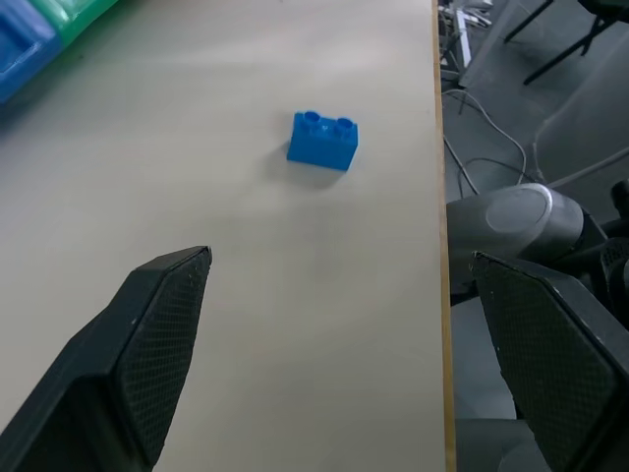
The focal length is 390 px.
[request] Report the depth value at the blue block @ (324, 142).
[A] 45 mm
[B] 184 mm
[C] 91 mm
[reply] B
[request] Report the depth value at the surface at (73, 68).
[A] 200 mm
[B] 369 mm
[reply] A
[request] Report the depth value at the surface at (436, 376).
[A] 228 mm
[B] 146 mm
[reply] B
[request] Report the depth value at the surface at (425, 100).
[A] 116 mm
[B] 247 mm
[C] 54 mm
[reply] B
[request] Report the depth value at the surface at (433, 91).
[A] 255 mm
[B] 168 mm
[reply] A
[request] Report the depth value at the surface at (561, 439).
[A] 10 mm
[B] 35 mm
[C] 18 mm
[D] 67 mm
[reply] D
